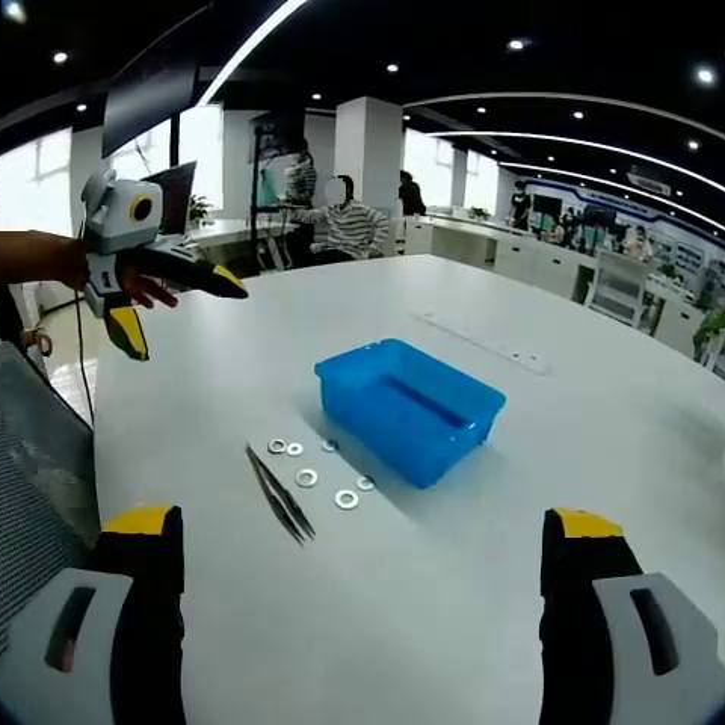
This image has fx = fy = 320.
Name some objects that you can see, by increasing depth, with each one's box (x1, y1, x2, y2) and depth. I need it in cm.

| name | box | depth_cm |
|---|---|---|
| metal tweezers | [246, 444, 316, 545] | 24.0 |
| metal washer | [334, 489, 359, 511] | 24.8 |
| metal washer | [295, 468, 319, 488] | 26.7 |
| blue plastic bin | [314, 340, 506, 488] | 35.1 |
| black monitor | [143, 162, 196, 236] | 69.6 |
| black monitor | [251, 107, 305, 163] | 152.0 |
| white chair | [585, 249, 651, 328] | 178.8 |
| green potted plant | [189, 195, 211, 227] | 254.7 |
| black monitor | [583, 204, 616, 228] | 360.7 |
| black monitor | [532, 193, 562, 219] | 384.5 |

